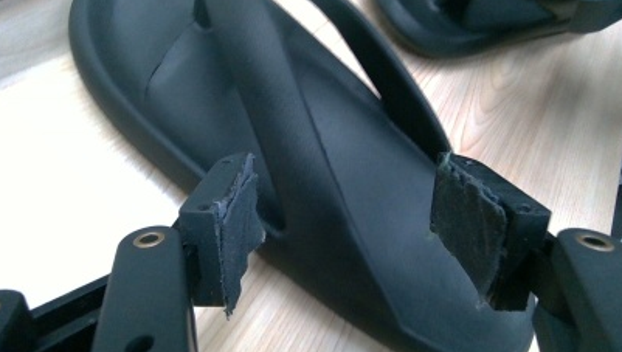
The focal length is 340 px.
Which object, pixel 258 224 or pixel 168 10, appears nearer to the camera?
pixel 258 224

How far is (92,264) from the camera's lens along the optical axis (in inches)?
5.41

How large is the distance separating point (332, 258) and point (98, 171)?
111 mm

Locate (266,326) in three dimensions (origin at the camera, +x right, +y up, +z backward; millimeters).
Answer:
(-20, -67, -149)

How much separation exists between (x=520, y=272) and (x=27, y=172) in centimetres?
18.2

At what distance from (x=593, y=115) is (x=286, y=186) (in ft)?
1.016

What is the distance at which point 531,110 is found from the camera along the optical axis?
26.8 cm

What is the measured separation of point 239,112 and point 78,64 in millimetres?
76

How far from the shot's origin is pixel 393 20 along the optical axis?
9.22 inches

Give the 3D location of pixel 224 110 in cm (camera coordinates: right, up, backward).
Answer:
(-4.2, 3.2, -16.3)

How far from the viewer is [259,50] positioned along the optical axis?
0.130 m

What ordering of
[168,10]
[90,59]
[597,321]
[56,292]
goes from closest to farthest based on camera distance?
[597,321] < [56,292] < [90,59] < [168,10]

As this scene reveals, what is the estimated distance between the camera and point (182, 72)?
0.166 m

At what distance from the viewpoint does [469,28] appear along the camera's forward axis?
261 millimetres

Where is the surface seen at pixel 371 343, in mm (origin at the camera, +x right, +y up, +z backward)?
(29, -80, -161)

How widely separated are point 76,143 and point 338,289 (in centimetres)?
13.4

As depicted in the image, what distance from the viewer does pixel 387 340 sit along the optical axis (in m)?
0.148

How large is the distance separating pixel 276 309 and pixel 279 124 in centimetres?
8.4

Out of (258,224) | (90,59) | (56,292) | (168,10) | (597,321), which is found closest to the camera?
(597,321)

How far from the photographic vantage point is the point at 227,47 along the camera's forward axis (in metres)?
0.133

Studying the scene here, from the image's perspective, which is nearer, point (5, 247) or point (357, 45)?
point (5, 247)

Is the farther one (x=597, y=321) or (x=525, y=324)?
(x=525, y=324)

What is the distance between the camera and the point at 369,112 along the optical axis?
183mm
